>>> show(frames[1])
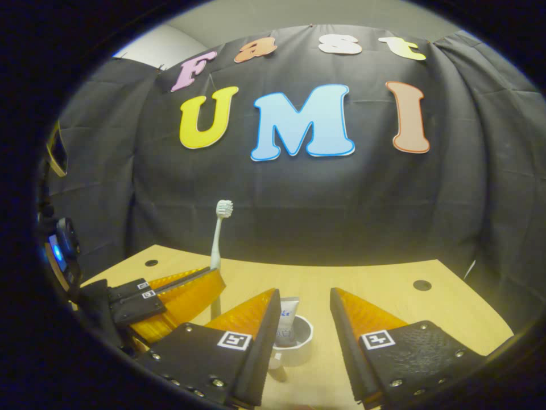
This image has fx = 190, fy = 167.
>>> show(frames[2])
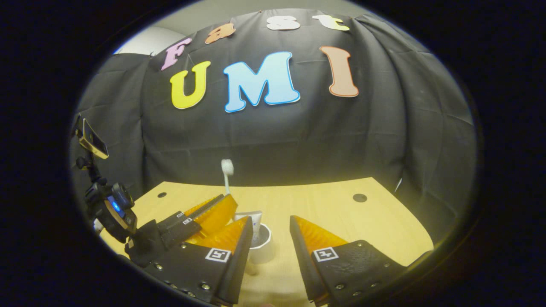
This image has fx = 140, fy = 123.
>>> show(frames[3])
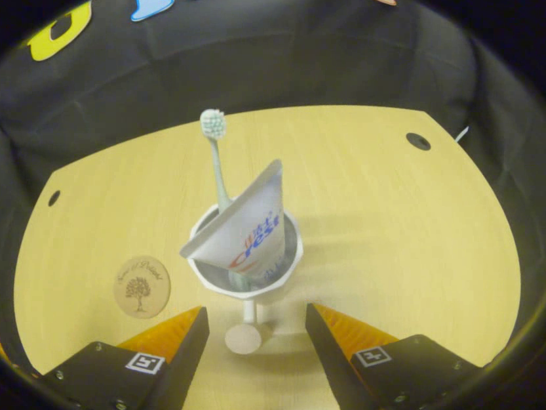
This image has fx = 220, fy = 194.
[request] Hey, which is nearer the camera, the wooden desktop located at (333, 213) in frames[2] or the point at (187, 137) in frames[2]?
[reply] the wooden desktop located at (333, 213) in frames[2]
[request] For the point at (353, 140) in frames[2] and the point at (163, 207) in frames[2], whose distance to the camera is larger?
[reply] the point at (353, 140) in frames[2]
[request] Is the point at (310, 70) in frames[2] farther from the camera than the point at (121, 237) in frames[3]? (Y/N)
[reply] Y
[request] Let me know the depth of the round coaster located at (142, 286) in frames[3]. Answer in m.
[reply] 0.191 m
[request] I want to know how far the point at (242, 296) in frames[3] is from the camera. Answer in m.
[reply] 0.105 m
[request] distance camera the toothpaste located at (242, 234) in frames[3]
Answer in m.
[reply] 0.068 m
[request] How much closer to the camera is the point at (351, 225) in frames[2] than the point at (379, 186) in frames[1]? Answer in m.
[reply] 0.230 m
